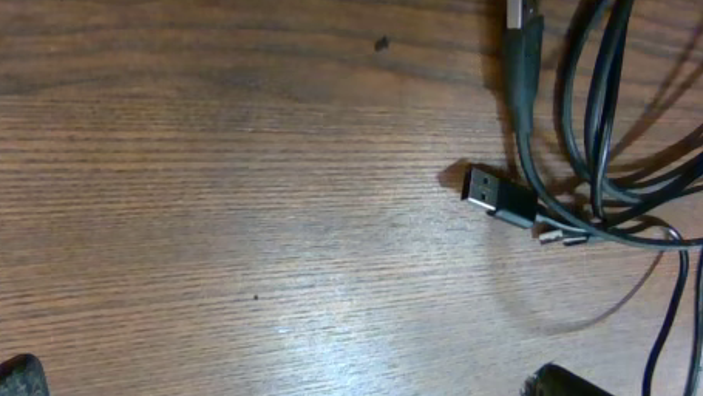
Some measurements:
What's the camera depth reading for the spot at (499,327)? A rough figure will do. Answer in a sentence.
From the viewpoint of this photo, the spot at (499,327) is 23 cm away.
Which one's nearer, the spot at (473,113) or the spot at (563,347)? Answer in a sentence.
Comparing the spot at (473,113) with the spot at (563,347), the nearer to the camera is the spot at (473,113).
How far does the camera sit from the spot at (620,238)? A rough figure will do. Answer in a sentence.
The scene depth at the spot at (620,238) is 23 cm.
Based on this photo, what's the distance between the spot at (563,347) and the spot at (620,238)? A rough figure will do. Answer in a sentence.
The spot at (563,347) and the spot at (620,238) are 6 cm apart.
